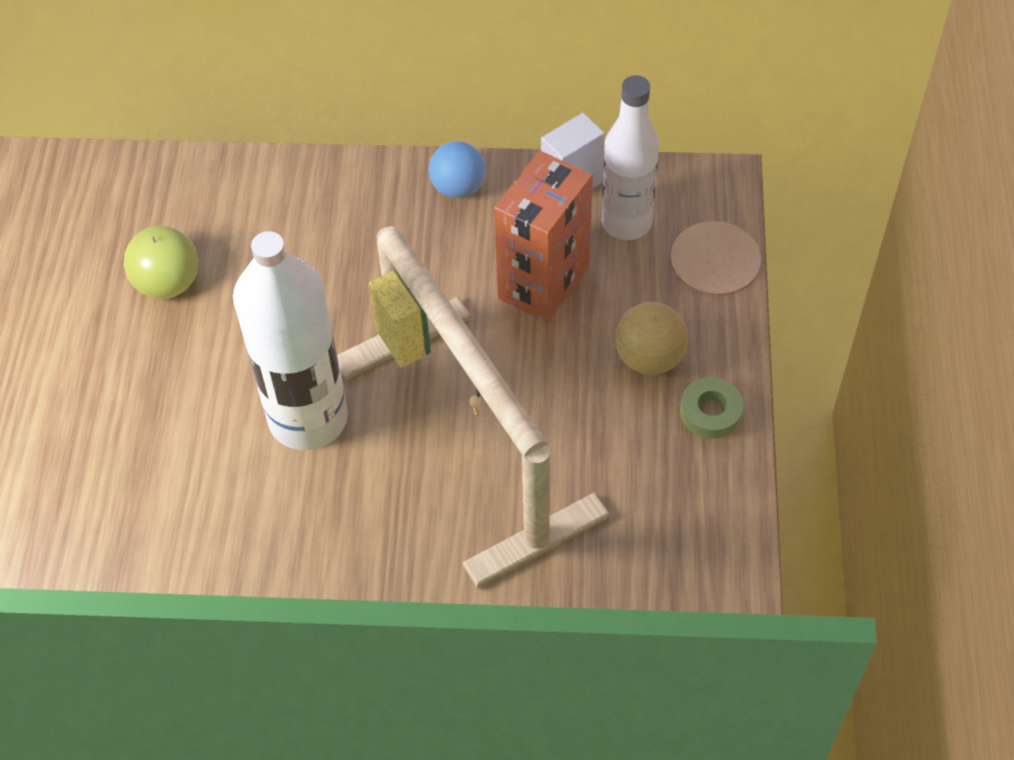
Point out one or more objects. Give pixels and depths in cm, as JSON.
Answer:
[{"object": "bottle", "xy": [630, 165], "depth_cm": 180.5}]

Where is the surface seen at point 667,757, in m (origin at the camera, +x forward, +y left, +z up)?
(1.443, -0.141, -0.331)

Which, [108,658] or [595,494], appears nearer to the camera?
[108,658]

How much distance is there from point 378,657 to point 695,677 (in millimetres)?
249

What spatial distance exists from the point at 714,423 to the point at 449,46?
1.364 metres

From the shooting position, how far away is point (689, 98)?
2.849 metres

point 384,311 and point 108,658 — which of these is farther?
point 384,311

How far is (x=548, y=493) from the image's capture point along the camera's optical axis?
1.611m

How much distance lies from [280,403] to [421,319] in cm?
16.9

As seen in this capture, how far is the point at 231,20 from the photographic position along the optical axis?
2968 millimetres

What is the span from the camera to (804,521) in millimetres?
2409

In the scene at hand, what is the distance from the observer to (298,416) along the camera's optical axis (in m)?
1.718

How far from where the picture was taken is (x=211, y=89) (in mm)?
2880

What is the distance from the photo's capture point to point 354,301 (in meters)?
1.881

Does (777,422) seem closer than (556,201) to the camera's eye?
No

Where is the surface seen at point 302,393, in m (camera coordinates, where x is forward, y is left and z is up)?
(1.683, 0.209, -0.014)

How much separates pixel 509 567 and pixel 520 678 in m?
0.386

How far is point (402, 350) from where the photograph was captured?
172.4 cm
